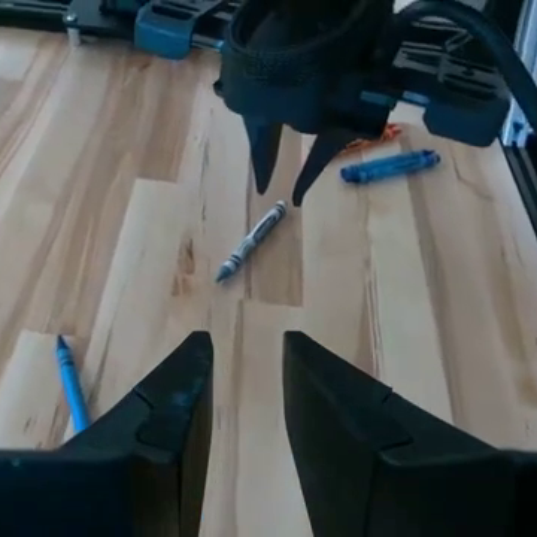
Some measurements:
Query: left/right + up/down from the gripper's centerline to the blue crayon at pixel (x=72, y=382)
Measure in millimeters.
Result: It needs 88 mm left and 99 mm down.
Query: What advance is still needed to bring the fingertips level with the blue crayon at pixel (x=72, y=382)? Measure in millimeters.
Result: Something like 142 mm.
